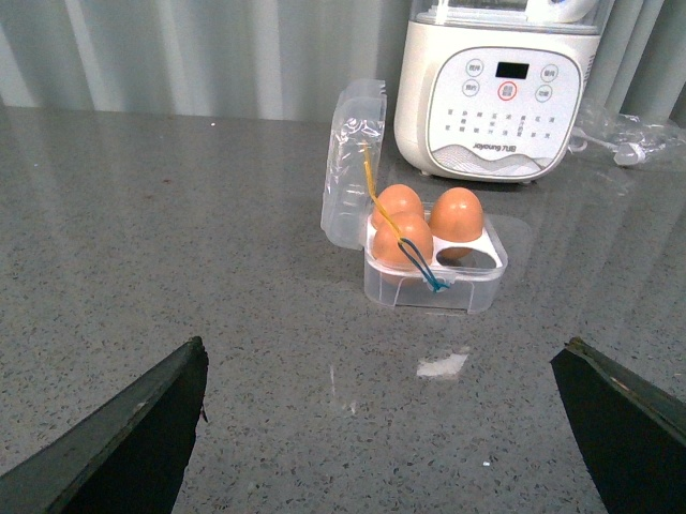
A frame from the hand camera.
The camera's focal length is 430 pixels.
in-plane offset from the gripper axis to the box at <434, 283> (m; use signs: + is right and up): [0.052, -0.083]
